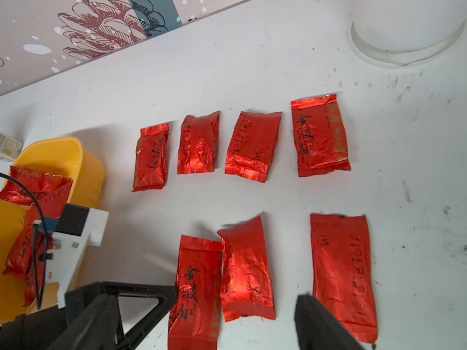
how far is the white cup off the gripper centerline, left or right?
Answer: 20.8 cm to the right
Report the distance the white cup lies ahead of the fingertips along the gripper's heading.
Answer: 23.9 cm
